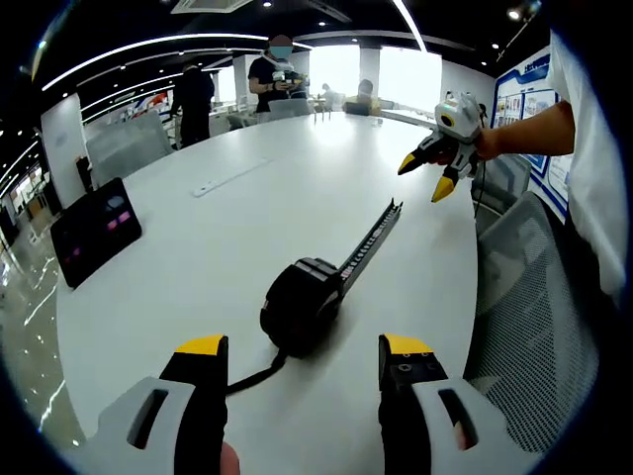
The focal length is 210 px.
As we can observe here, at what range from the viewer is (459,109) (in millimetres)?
218

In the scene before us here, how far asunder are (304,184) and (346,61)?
5.485 meters

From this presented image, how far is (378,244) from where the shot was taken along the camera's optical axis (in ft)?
1.035

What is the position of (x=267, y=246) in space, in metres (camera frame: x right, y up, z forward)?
(-0.067, -0.011, 0.320)

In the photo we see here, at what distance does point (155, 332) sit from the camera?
19.6 cm

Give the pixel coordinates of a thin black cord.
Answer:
(253, 378)

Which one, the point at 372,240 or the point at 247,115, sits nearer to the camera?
the point at 372,240

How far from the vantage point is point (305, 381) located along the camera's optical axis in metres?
0.173

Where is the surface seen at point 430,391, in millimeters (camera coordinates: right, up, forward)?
(44, -56, 53)

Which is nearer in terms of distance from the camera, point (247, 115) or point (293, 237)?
point (293, 237)

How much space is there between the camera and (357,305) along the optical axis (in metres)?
0.242

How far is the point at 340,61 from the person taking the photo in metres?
3.813

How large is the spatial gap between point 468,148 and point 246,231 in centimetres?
41.7

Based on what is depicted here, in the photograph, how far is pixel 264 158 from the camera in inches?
25.06

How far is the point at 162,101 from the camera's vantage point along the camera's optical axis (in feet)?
12.242

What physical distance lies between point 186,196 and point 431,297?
0.559 m

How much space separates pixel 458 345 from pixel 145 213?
670 mm

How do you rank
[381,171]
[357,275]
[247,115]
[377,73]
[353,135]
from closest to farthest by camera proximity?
[357,275]
[381,171]
[353,135]
[247,115]
[377,73]
